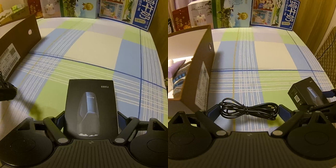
### Can you tell how far point column 94, row 94 is from the camera? Answer in a sentence.
The camera is 0.134 meters from point column 94, row 94.

### For my depth test, please say which of the black box at column 91, row 107 and point column 52, row 31 is the farther object. Answer in a sentence.
That would be point column 52, row 31.

### Given point column 119, row 19 and point column 110, row 145, return the one closer to the camera. Answer in a sentence.
Point column 110, row 145 is closer to the camera.

### Can you tell me which is farther away, point column 147, row 30 or point column 153, row 49? Answer in a sentence.
I think point column 147, row 30.

### How far into the scene is point column 53, row 71, counting from the camera? Tell me briefly.
Approximately 0.241 meters.

### Determine the distance from the black box at column 91, row 107 to point column 94, row 94. Answer in a sentence.
It comes to 0.020 meters.

### what's the real distance point column 153, row 49 to point column 53, row 71
Tell me briefly.
roughly 0.368 meters

